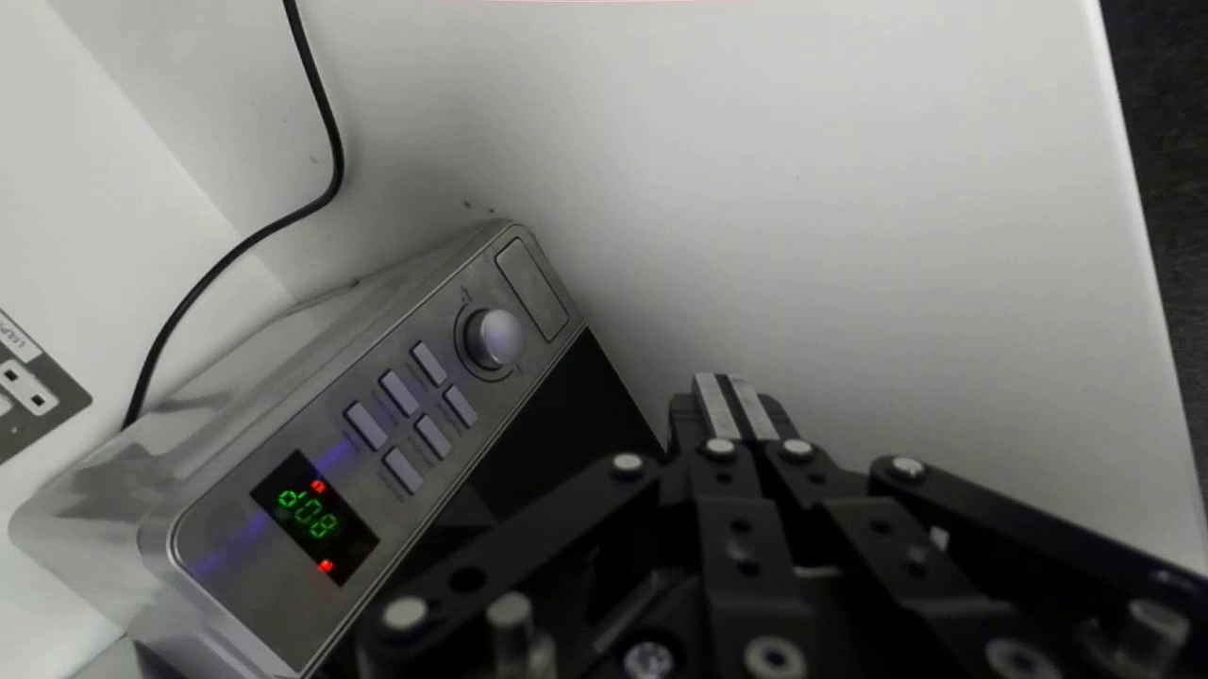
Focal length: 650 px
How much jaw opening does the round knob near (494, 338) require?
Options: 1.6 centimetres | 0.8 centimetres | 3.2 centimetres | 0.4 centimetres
3.2 centimetres
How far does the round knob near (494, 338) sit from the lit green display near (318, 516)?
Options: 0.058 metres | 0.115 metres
0.115 metres
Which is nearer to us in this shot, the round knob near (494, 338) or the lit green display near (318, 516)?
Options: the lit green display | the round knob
the lit green display
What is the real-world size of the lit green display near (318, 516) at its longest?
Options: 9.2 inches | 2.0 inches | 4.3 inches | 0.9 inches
2.0 inches
